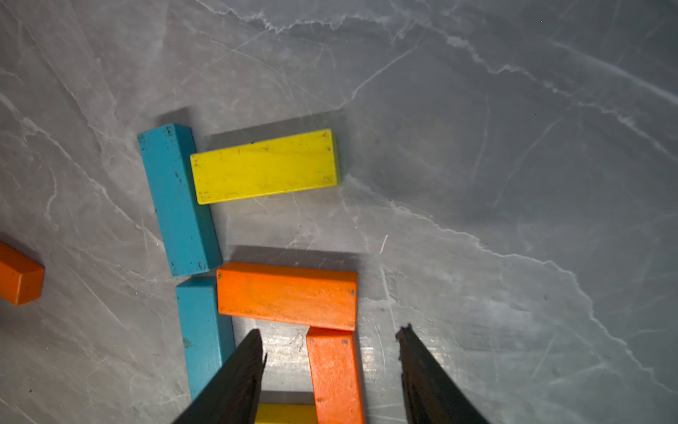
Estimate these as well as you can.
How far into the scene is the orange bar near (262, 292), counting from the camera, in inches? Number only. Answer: 5.9
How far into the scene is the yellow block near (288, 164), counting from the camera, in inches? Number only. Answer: 5.3
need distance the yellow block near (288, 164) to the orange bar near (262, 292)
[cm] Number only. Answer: 7.6
